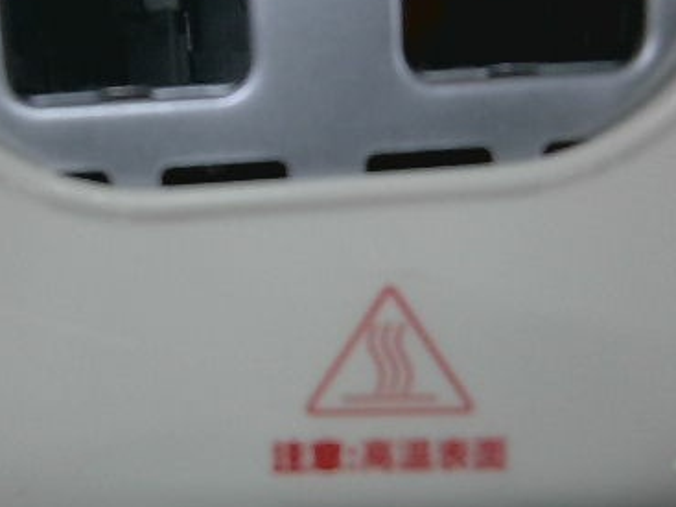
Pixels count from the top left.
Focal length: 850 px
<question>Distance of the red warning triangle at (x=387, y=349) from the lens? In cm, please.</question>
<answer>approximately 9.1 cm</answer>
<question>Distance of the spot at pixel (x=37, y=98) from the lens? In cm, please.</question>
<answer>approximately 9.1 cm</answer>
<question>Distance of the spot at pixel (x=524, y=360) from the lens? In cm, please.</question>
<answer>approximately 9.2 cm</answer>
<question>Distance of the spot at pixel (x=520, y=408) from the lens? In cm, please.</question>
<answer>approximately 9.3 cm</answer>
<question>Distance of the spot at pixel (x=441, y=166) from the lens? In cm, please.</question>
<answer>approximately 9.3 cm</answer>
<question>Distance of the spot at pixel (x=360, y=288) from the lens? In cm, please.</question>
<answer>approximately 9.0 cm</answer>
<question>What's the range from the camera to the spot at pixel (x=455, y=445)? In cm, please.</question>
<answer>approximately 9.2 cm</answer>
